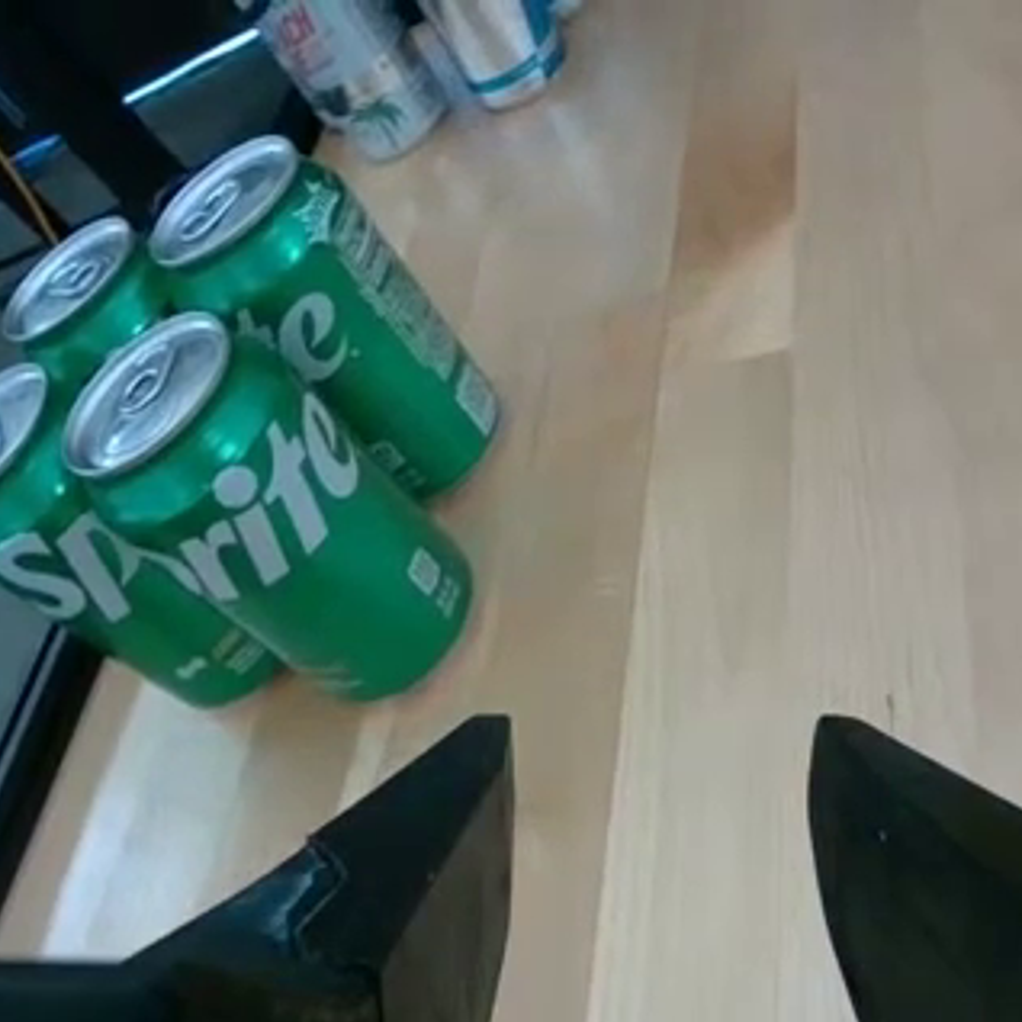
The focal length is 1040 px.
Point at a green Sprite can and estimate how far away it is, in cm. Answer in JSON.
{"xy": [277, 258], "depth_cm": 30.3}
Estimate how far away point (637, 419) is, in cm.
35.3
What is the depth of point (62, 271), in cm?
34.2
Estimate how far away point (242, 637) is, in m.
0.348
